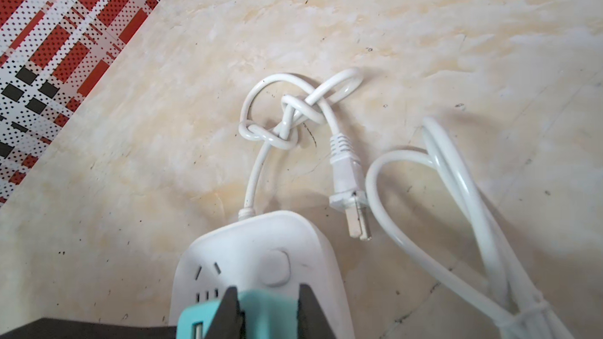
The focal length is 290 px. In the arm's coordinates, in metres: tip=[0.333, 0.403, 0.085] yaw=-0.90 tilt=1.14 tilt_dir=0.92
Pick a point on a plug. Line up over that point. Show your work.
Plug: pixel (349, 198)
Where the gripper would land: (266, 308)
Offset right in the image ≈ 0.024 m
Offset up in the image ≈ 0.055 m
Image right, in the arm's axes = (cos(yaw), sin(yaw)) = (cos(-0.90), sin(-0.90)) = (0.622, -0.783)
Image up, in the arm's axes = (-sin(yaw), cos(yaw)) = (0.783, 0.622)
Move = offset right · image right + offset up · image up = 0.024 · (0.622, -0.783) + 0.055 · (0.783, 0.622) = (0.058, 0.015) m
Target = tip + move = (0.333, 0.403) + (0.058, 0.015) = (0.391, 0.418) m
Distance to move = √(0.058² + 0.015²) = 0.060 m
Lined up before moving (within 0.02 m)? 0.060 ≥ 0.02, so no
